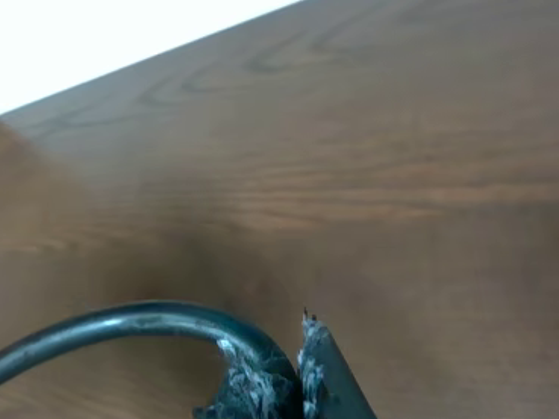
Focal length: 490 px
Find the real distance, not the image one, between the spot at pixel [324, 111] and the spot at pixel [458, 218]. Measure in m. No need to be exact. Answer in JSON. Answer: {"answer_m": 0.20}
Quick one: depth of the spot at pixel [20, 316] in m? No need to be exact. Answer in JSON. Answer: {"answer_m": 0.58}
For the spot at pixel [324, 111] and the spot at pixel [500, 247], which is farther from the camera? Answer in JSON. Answer: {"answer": "spot at pixel [324, 111]"}
How far from the camera would you say the spot at pixel [221, 192] is in m? No need to be exact. Answer in JSON. Answer: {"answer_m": 0.51}
Tell me if the spot at pixel [458, 218] is nearer to the camera than 0.8 metres. Answer in JSON. Answer: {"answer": true}
How far is the spot at pixel [153, 279] from where the picture was taken in m? No need to be exact. Answer in JSON. Answer: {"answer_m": 0.49}
Guess how far the spot at pixel [262, 362] is from the lens. Measure in m. No need to be exact. Answer in JSON. Answer: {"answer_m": 0.08}
